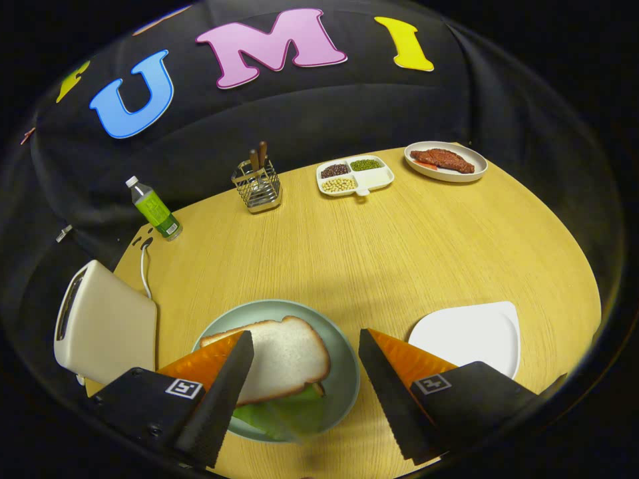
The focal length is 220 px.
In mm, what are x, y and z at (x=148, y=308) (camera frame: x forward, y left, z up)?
(260, 281, -128)

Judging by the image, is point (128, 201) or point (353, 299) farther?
point (128, 201)

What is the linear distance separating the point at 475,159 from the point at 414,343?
492mm

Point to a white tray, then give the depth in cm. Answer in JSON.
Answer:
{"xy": [474, 332], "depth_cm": 16.5}

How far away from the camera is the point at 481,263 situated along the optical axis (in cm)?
24.0

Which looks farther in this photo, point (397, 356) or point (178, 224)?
point (178, 224)

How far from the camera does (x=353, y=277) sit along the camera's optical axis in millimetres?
279

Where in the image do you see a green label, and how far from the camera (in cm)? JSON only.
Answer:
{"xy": [156, 209], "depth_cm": 42.5}

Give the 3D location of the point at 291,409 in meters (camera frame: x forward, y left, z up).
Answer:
(0.143, 0.023, -0.183)

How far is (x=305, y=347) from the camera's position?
0.193 m

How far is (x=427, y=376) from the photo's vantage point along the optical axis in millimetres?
73

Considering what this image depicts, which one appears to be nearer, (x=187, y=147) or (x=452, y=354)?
(x=452, y=354)

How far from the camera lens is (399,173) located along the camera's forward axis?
1.440 ft

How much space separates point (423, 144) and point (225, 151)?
541 millimetres

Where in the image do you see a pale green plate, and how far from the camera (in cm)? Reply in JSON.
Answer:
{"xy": [341, 373], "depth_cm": 16.5}

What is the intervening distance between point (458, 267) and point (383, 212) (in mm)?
166

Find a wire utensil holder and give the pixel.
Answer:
(258,186)

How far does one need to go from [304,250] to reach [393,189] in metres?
0.224

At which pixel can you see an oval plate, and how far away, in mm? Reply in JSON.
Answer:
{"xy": [446, 161], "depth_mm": 388}

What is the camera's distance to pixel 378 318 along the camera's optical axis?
0.747ft

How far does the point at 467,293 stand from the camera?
8.52 inches

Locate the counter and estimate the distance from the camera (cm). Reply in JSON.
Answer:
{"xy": [381, 253], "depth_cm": 29.7}

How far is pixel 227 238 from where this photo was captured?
16.16 inches
